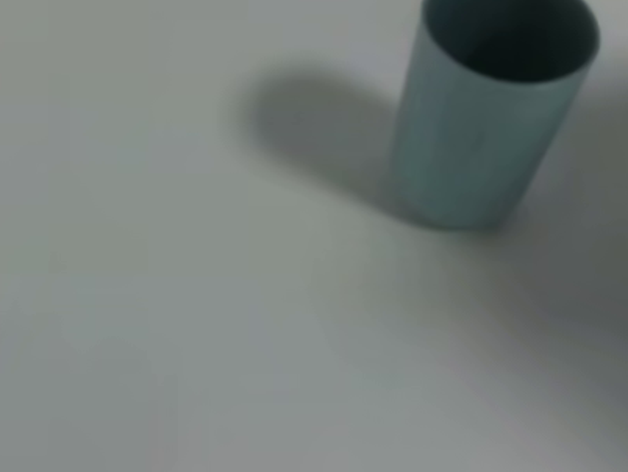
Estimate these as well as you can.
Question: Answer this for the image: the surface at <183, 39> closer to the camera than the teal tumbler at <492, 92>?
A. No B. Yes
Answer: A

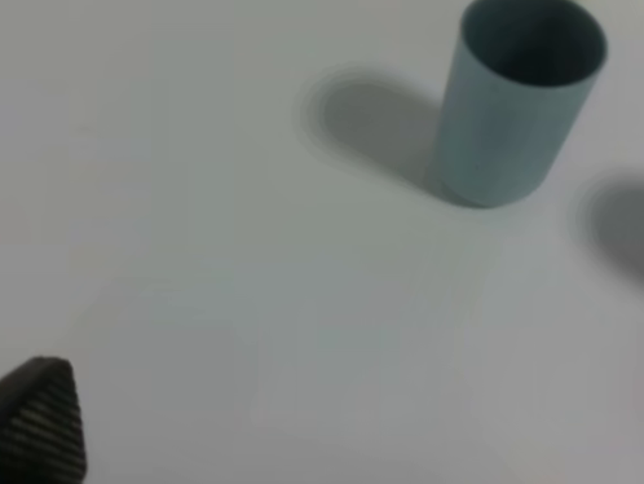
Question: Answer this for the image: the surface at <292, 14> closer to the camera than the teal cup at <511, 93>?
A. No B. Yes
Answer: A

